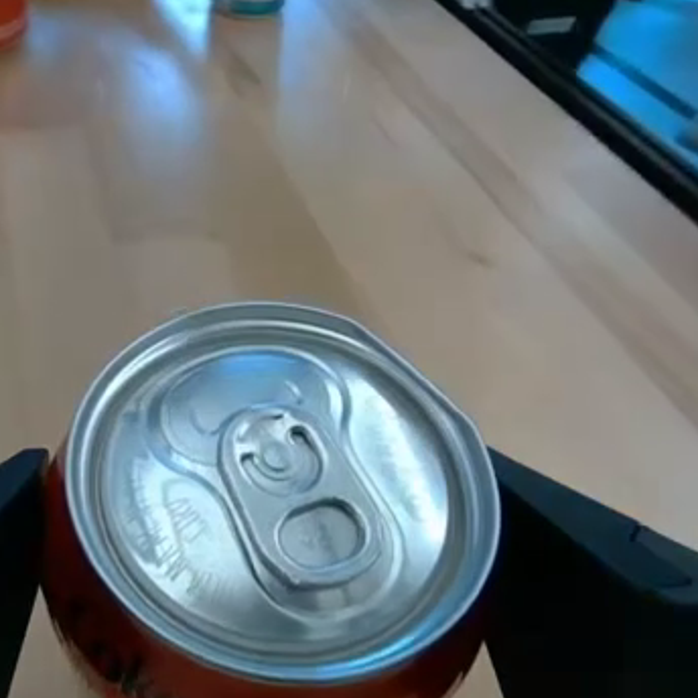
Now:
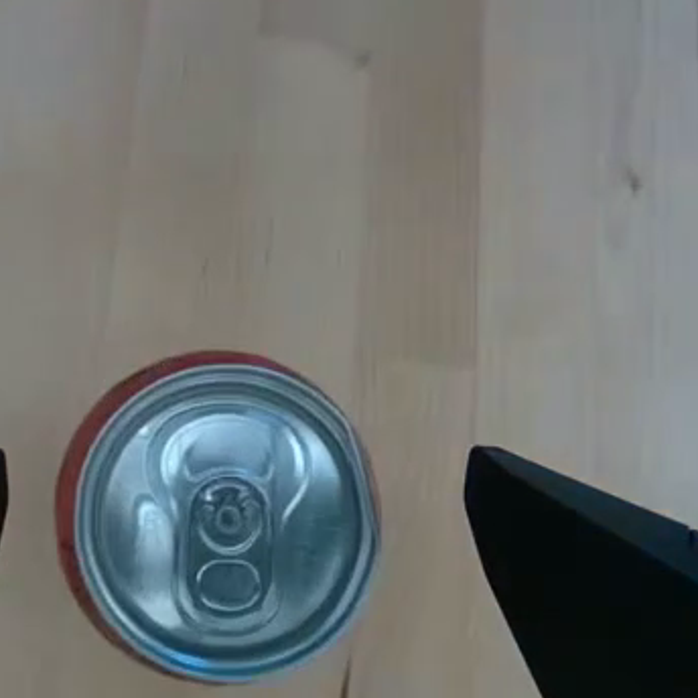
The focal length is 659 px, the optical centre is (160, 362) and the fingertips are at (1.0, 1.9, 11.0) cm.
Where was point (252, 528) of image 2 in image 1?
[312, 454]
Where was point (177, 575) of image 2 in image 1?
[249, 551]
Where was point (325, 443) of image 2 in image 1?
[340, 354]
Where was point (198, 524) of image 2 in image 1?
[243, 475]
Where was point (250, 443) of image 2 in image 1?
[257, 376]
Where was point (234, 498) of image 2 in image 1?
[270, 432]
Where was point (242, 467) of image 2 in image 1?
[262, 402]
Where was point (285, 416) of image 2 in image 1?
[284, 347]
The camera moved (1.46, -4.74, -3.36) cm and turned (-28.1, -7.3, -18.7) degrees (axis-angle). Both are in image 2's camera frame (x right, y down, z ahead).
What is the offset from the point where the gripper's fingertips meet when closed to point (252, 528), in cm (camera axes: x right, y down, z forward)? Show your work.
In image 1: (312, 454)
Lens distortion: small
With the camera's turn undone = (312, 454) rotated by (28.1, 7.3, 18.7) degrees = (425, 187)
Disparity in y = 187 - 528 = -341 px
Pixels from centre = 187 - 362 = -175 px
Depth = (focal length * move down - pixels from centre * move ahead) / disparity = (659 * (-4.74) - (-175) * (-3.36)) / (-341) = (-3123.66 - 588) / (-341) = -3711.66 / (-341) = 10.9 cm
Right of the camera = (x - centre x) * depth / focal length = (252 - 160) * 10.9 / 659 = 1.5 cm
Down from the camera = (y - centre y) * depth / focal length = (528 - 362) * 10.9 / 659 = 2.7 cm
From the fingertips = (right, down, depth) - fingertips = (1.5, 2.7, 10.9) - (1.0, 1.9, 11.0) = (0.5, 0.8, -0.1) cm
Between the fingers? yes
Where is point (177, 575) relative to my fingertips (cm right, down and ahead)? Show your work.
In image 1: (249, 551)
Lens distortion: small
With the camera's turn undone = (249, 551) rotated by (28.1, 7.3, 18.7) degrees = (320, 259)
Disparity in y = 259 - 575 = -316 px
Pixels from centre = 259 - 362 = -103 px
Depth = (focal length * move down - pixels from centre * move ahead) / disparity = (659 * (-4.74) - (-103) * (-3.36)) / (-316) = (-3123.66 - 346.08) / (-316) = -3469.74 / (-316) = 11.0 cm
Right of the camera = (x - centre x) * depth / focal length = (177 - 160) * 11.0 / 659 = 0.3 cm
Down from the camera = (y - centre y) * depth / focal length = (575 - 362) * 11.0 / 659 = 3.6 cm
From the fingertips = (right, down, depth) - fingertips = (0.3, 3.6, 11.0) - (1.0, 1.9, 11.0) = (-0.7, 1.7, 0.0) cm
Between the fingers? maybe
